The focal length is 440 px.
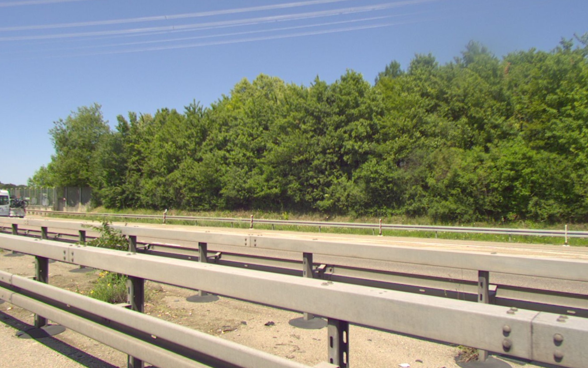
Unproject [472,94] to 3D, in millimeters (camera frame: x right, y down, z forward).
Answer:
(13018, -6339, 33035)

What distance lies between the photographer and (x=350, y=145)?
34800 millimetres

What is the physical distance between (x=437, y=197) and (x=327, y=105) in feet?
40.2

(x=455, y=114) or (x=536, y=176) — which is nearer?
(x=536, y=176)

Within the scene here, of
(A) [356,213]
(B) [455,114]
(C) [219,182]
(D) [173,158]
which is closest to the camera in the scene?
(A) [356,213]

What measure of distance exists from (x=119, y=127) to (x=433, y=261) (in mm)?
44627

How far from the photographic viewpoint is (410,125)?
3421 cm

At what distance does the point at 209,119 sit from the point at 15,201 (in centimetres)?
2020

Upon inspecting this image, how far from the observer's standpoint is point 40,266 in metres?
9.53

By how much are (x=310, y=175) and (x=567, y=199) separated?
17541mm

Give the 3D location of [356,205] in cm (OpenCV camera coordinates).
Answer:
(484, 162, 3471)

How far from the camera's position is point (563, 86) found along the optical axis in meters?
28.7

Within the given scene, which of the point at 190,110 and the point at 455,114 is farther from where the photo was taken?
the point at 190,110

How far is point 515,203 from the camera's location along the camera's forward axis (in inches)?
1145

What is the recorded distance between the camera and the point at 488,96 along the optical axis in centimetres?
3293

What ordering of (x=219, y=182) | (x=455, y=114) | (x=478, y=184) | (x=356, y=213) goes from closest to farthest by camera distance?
(x=478, y=184) → (x=356, y=213) → (x=455, y=114) → (x=219, y=182)

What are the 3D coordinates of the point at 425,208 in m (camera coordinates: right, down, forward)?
(9.58, 1.76, 32.72)

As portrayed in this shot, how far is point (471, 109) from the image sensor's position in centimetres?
3182

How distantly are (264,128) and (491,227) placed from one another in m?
21.6

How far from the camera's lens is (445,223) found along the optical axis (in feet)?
102

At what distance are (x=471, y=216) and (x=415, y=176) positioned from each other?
456cm

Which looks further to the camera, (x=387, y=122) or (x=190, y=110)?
(x=190, y=110)

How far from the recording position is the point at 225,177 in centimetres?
4228
